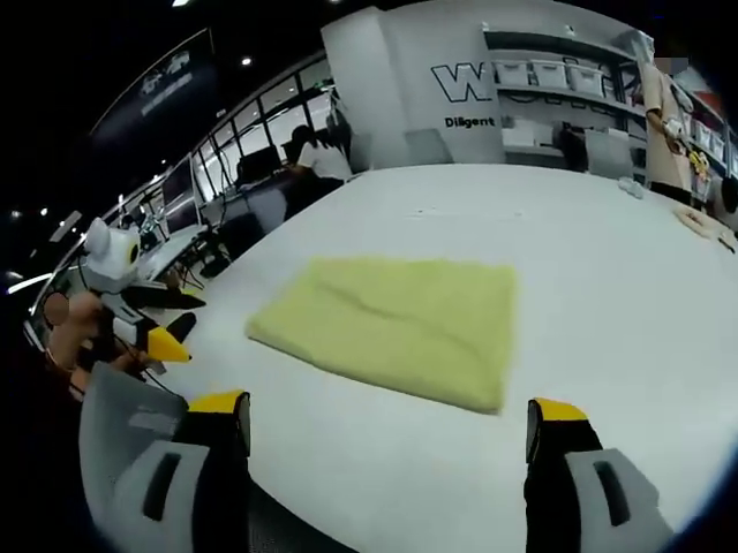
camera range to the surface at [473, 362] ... 22.7 cm.
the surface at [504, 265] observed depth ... 33.7 cm.
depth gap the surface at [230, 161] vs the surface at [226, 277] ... 336.0 cm.
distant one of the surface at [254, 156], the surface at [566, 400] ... The surface at [254, 156].
